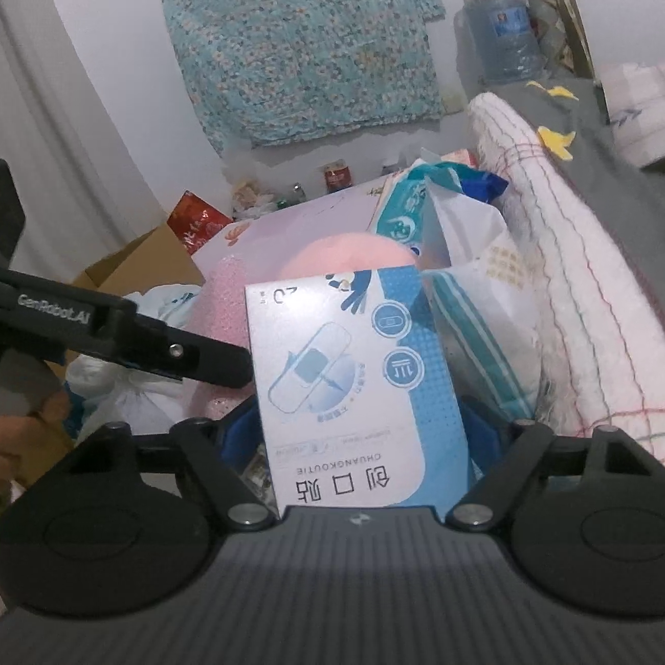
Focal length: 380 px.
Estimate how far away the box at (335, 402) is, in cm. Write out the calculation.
Real size ~ 6.5 cm
Opposite edges: (260, 413), (452, 386)
Size in pixels = sqrt((452 - 260)**2 + (413 - 386)**2) = 194 px
Depth = focal length * real size / size in pixels = 380 * 6.5 / 194 = 12.7 cm
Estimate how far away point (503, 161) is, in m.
0.256
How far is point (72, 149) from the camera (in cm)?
128.1
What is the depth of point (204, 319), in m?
0.173
